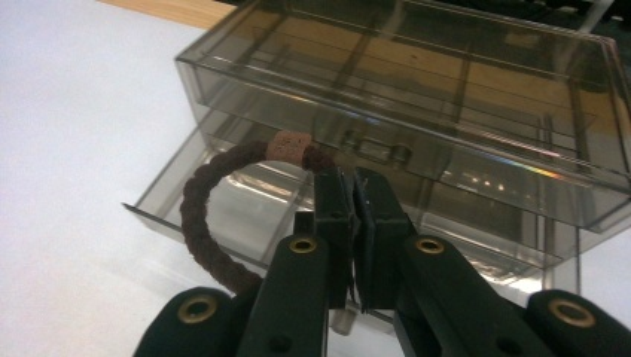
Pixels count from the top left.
closest to lens, pixel 398,17 or pixel 69,24 ... pixel 398,17
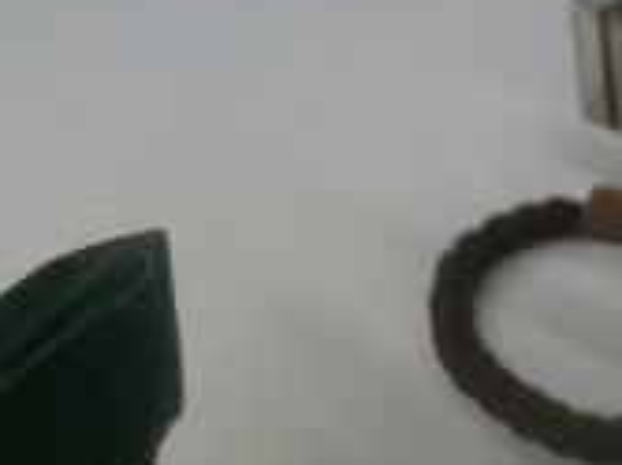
closest to lens, pixel 270,57 or pixel 374,150 ... pixel 374,150
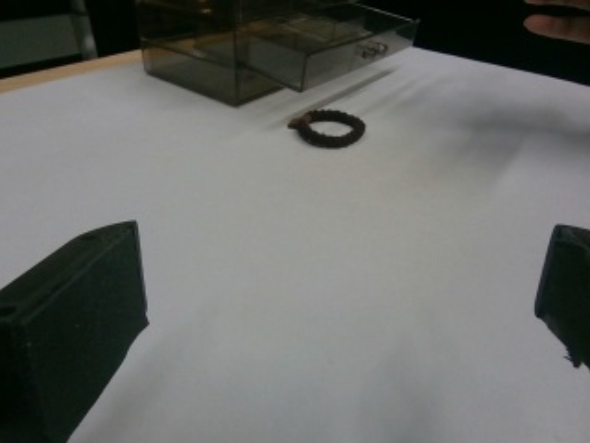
closest to lens, pixel 301,381 or pixel 124,59 ... pixel 301,381
